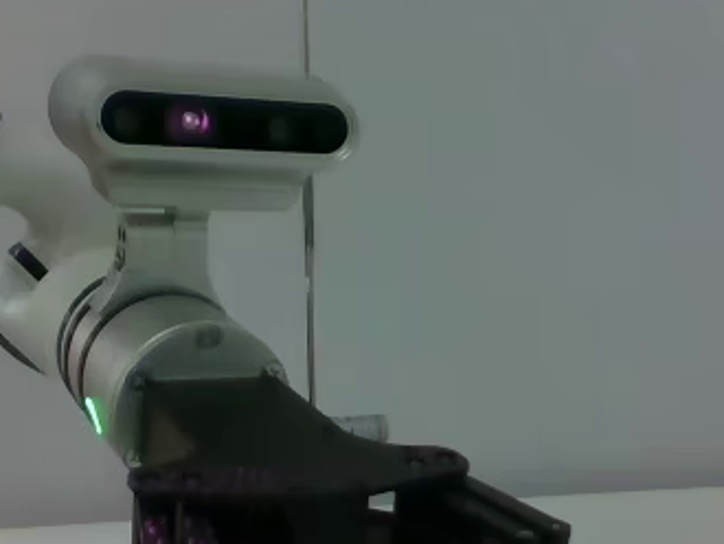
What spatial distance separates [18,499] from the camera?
792 mm

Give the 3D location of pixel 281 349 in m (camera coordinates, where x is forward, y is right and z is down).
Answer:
(0.797, -0.048, 0.047)

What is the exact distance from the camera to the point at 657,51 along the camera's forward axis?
0.797m

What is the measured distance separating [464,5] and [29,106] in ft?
0.831

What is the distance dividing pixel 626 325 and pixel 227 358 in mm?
440

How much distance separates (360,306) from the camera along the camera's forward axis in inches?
31.45

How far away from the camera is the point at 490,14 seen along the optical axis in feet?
2.554

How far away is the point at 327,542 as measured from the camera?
0.351 metres

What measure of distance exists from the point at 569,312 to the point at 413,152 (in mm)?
140

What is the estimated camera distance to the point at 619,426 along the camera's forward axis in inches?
32.91

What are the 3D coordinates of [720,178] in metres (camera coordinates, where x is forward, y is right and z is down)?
(0.817, 0.220, -0.057)

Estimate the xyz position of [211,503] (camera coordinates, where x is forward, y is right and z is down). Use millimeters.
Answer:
(343, -39, 60)

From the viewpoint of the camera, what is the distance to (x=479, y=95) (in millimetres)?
786

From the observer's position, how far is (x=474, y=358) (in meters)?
0.815

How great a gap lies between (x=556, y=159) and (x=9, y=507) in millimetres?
388

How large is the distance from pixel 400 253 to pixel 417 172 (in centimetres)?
5.0

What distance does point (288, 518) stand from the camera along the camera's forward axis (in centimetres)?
34.6

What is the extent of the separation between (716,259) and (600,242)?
0.249 feet
